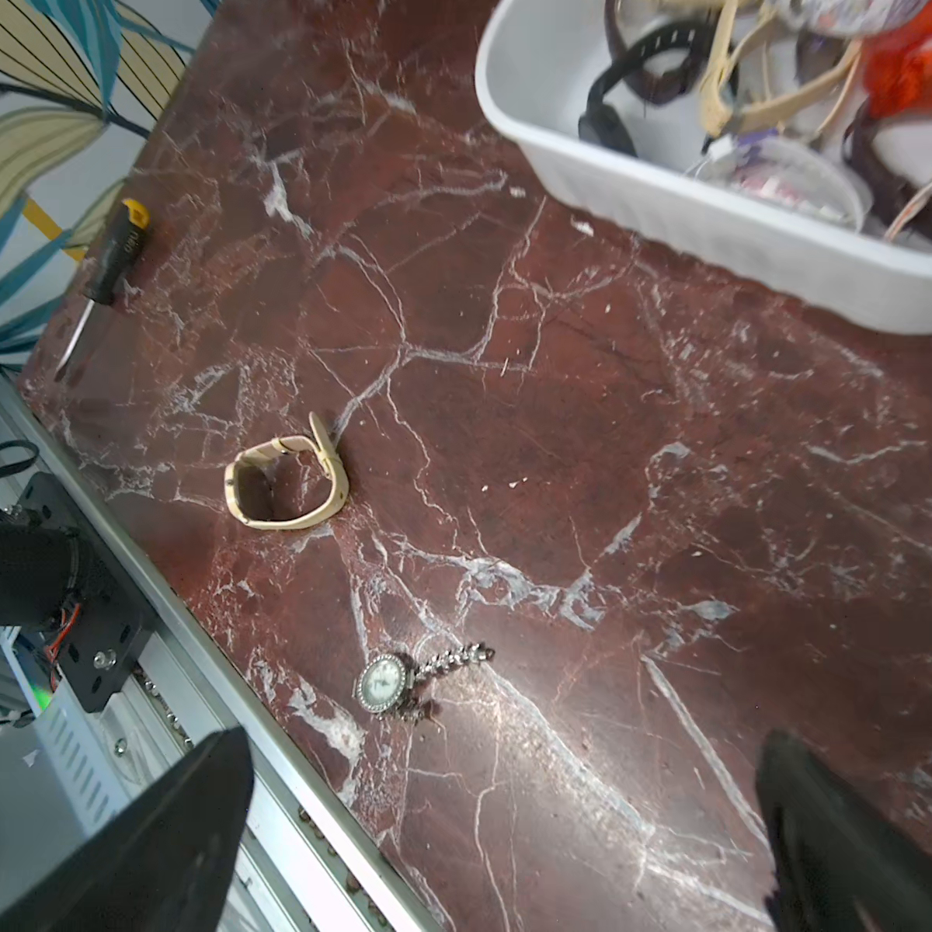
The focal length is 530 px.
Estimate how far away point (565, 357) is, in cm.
26.3
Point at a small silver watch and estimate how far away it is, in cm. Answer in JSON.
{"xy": [390, 677], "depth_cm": 25.4}
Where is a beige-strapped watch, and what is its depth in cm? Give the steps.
Location: (245, 471)
Endpoints: (233, 514), (338, 455)
Size in pixels = √((338 − 233)² + (514 − 455)²) = 120 px
True size ≈ 6.7 cm
Distance from the camera = focal length × true size ÷ size in pixels = 530 × 6.7 ÷ 120 = 29.6 cm
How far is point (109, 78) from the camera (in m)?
0.521
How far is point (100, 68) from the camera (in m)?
0.512
